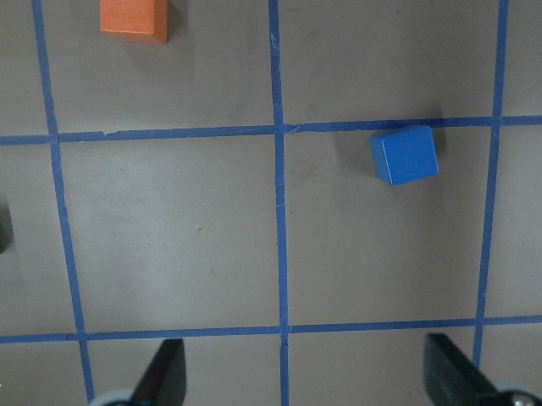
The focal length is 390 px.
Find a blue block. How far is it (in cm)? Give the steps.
Pixel: (403, 151)
Endpoints: (374, 161), (434, 148)
Size in pixels = √((434 − 374)² + (161 − 148)²) = 61 px
Actual size ≈ 6.1 cm
Distance from the camera = focal length × actual size ÷ size in pixels = 390 × 6.1 ÷ 61 = 39.0 cm
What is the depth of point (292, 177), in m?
0.439
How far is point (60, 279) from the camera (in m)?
0.463
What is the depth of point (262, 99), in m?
0.422
